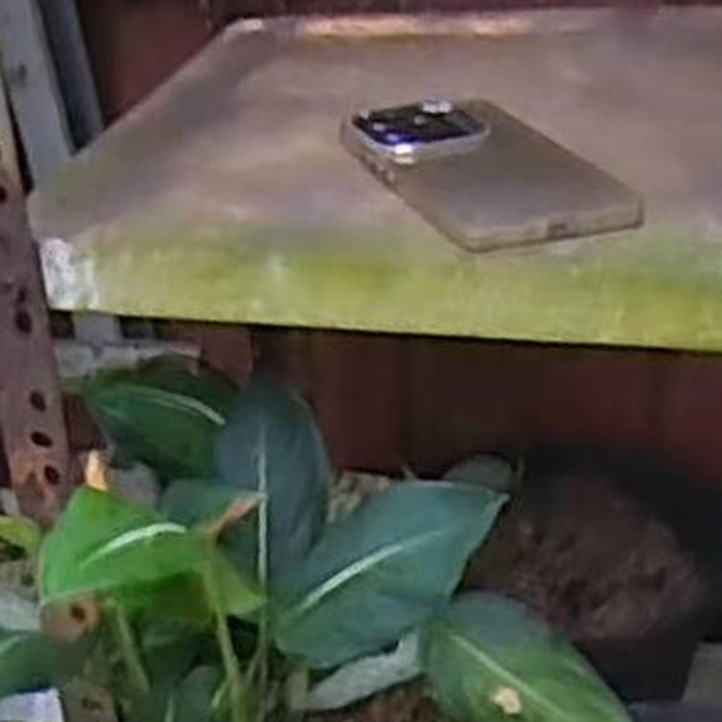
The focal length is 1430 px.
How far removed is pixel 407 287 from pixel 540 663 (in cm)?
21.6

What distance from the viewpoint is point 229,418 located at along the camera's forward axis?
64.5 centimetres

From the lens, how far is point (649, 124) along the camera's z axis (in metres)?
0.684

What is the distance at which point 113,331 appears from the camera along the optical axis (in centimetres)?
109.7

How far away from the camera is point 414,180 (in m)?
0.627

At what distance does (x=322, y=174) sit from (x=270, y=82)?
0.155 meters

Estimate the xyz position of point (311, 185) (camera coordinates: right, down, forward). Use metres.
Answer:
(-0.022, -0.077, 0.634)

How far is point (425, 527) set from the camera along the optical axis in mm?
516

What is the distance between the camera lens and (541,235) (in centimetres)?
55.8

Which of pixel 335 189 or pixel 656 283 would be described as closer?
pixel 656 283

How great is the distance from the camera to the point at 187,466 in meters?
0.643

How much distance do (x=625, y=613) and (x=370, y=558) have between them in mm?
446

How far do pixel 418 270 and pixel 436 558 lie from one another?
115 millimetres

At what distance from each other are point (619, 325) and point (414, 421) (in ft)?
1.966

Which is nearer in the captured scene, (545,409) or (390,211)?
(390,211)

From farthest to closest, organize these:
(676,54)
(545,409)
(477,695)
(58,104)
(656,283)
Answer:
(545,409)
(58,104)
(676,54)
(477,695)
(656,283)

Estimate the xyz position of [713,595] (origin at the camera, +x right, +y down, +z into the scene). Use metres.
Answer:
(0.224, 0.149, 0.912)

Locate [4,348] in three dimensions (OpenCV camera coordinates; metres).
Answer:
(-0.155, -0.006, 0.616)

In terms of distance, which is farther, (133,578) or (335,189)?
(335,189)

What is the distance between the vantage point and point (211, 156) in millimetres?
683

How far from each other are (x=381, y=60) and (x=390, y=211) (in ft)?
0.711

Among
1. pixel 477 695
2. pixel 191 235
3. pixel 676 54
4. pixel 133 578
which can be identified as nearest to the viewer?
pixel 133 578

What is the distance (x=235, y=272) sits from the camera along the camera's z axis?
57.6 centimetres
